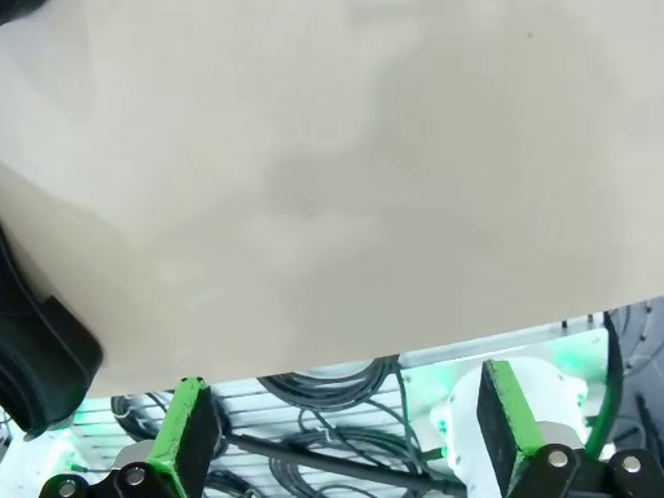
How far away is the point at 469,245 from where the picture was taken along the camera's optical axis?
0.878ft

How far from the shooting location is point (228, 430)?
1.999ft

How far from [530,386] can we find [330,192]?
326mm

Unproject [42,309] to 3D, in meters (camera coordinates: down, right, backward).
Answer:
(0.046, -0.233, -0.326)

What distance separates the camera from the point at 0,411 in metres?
0.728

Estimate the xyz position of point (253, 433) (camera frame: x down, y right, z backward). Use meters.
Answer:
(0.259, -0.112, -0.619)

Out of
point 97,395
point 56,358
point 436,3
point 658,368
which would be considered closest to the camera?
point 436,3

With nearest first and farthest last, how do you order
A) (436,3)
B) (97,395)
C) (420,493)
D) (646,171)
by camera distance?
(436,3) → (646,171) → (97,395) → (420,493)

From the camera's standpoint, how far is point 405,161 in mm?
249

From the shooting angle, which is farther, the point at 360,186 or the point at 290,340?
the point at 290,340

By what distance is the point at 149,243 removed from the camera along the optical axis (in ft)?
0.985

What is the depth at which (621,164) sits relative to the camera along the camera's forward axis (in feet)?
0.745

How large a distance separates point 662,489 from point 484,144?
0.199m

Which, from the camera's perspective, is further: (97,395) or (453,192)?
(97,395)

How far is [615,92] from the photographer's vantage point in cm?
20.9

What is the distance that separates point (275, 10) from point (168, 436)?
0.663 ft

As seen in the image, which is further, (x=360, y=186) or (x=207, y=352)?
(x=207, y=352)

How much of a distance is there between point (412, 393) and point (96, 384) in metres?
0.347

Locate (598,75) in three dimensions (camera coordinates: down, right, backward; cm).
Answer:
(-9.3, 13.8, -20.6)

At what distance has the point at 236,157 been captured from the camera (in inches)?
10.28

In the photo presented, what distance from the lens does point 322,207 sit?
26.9 cm

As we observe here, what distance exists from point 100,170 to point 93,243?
60 mm

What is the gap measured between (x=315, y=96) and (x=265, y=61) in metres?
0.032
